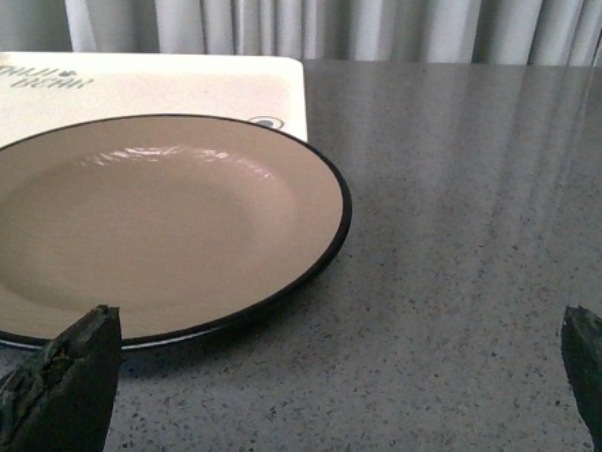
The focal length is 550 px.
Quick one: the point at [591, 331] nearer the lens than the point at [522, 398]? Yep.
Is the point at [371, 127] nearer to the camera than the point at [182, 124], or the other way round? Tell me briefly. The point at [182, 124] is nearer the lens.
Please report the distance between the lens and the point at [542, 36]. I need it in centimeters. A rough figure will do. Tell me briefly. I'd estimate 70 centimetres.
